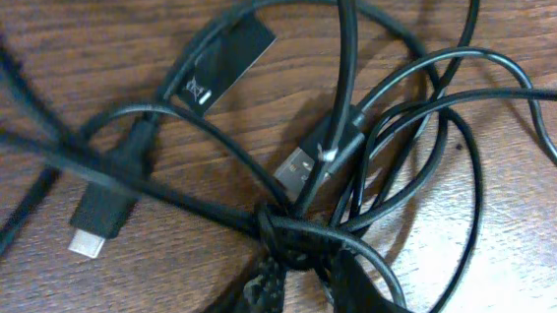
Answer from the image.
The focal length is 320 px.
Q1. Moving the center of a region of interest from the small connector at (x=291, y=173) over to the plug at (x=105, y=206), is the horizontal move to the right or left?
A1. left

Q2. Which side of the plug at (x=105, y=206), left or right in the camera view, faces away from the small connector at (x=291, y=173)?
A2. left

